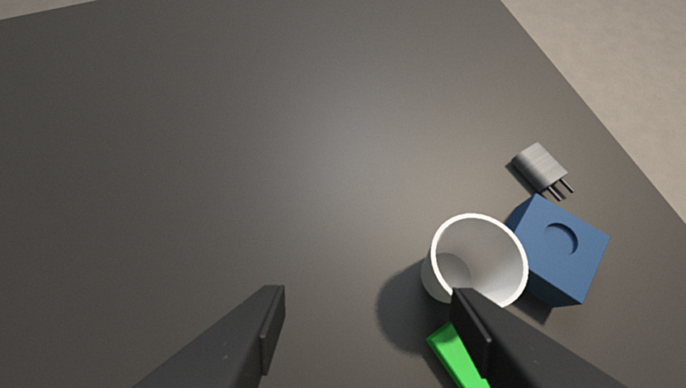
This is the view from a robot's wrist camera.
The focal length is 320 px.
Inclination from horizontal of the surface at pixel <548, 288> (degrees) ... 90°
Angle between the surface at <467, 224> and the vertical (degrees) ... 8°
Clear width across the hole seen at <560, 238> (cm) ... 3.0 centimeters
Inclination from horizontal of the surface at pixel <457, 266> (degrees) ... 0°
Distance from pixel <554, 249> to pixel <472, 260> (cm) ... 7.1 centimeters
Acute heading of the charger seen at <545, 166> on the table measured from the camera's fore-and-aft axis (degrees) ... 33°
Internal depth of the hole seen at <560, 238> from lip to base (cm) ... 0.5 centimeters
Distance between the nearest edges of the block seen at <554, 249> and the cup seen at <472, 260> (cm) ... 1.1 centimeters
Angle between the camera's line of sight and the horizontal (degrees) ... 66°
